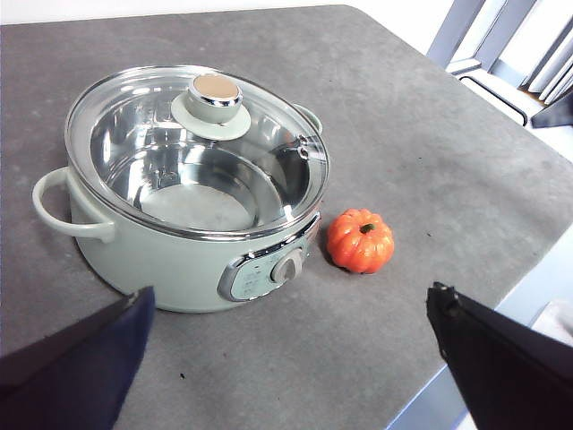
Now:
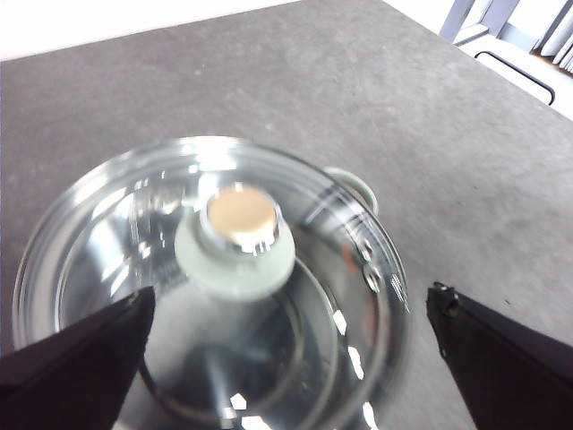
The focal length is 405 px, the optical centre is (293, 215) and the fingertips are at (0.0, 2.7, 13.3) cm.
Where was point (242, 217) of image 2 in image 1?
[216, 89]
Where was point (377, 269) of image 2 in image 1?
[308, 150]
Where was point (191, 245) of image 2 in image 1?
[182, 108]
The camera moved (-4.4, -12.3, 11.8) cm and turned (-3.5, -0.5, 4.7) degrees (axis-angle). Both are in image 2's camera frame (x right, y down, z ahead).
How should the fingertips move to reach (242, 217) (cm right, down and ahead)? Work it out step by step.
Same point in image 1: (216, 89)
Lens distortion: small
Without the rotation = (216, 89) rotated by (3.5, 0.5, -4.7) degrees = (207, 68)
Parallax in y = 68 - 217 = -149 px
Pixels from centre = 68 - 215 = -147 px
Depth = (focal length * move down - pixels from centre * move ahead) / parallax = (405 * (-12.3) - (-147) * 11.8) / (-149) = (-4981.5 - (-1734.6)) / (-149) = -3246.9 / (-149) = 21.8 cm
Right of the camera = (x - centre x) * depth / focal length = (242 - 293) * 21.8 / 405 = -2.7 cm
Down from the camera = (y - centre y) * depth / focal length = (217 - 215) * 21.8 / 405 = 0.1 cm
From the fingertips = (right, down, depth) - fingertips = (-2.7, 0.1, 21.8) - (0.0, 2.7, 13.3) = (-2.7, -2.6, 8.5) cm
Would closing now pinch that exact spot? no
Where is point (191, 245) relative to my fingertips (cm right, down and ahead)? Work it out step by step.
Same point in image 1: (182, 108)
Lens distortion: small
Without the rotation = (182, 108) rotated by (3.5, 0.5, -4.7) degrees = (174, 91)
Parallax in y = 91 - 245 = -154 px
Pixels from centre = 91 - 215 = -124 px
Depth = (focal length * move down - pixels from centre * move ahead) / parallax = (405 * (-12.3) - (-124) * 11.8) / (-154) = (-4981.5 - (-1463.2)) / (-154) = -3518.3 / (-154) = 22.8 cm
Right of the camera = (x - centre x) * depth / focal length = (191 - 293) * 22.8 / 405 = -5.7 cm
Down from the camera = (y - centre y) * depth / focal length = (245 - 215) * 22.8 / 405 = 1.7 cm
From the fingertips = (right, down, depth) - fingertips = (-5.7, 1.7, 22.8) - (0.0, 2.7, 13.3) = (-5.7, -1.0, 9.5) cm
Would closing now pinch that exact spot? no
